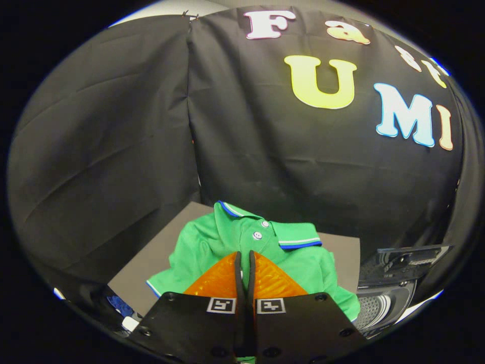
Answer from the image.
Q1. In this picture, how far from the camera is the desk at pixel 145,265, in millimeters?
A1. 236 mm

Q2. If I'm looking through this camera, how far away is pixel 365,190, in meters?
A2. 0.643 m

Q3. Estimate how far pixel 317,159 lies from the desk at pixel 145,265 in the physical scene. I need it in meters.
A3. 0.758 m

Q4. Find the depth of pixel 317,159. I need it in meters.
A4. 0.689 m

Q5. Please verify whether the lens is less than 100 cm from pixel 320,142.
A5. yes

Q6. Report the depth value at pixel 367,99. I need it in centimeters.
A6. 46.8 cm

